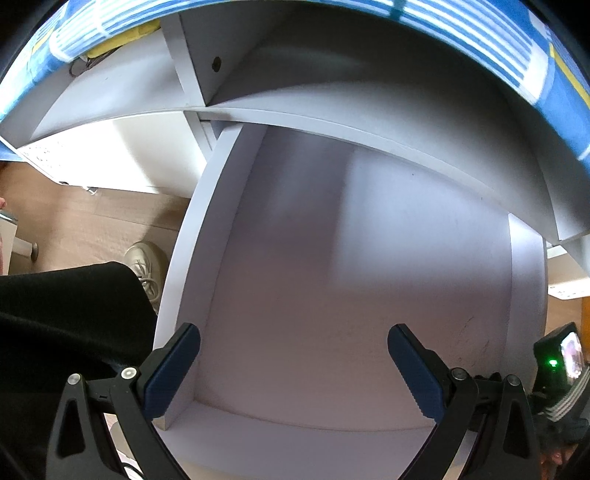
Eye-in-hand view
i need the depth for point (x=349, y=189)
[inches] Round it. About 11 inches.
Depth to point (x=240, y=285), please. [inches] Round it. About 10 inches from the camera.
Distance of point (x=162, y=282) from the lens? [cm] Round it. Close to 37 centimetres.
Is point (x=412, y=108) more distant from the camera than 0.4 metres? No
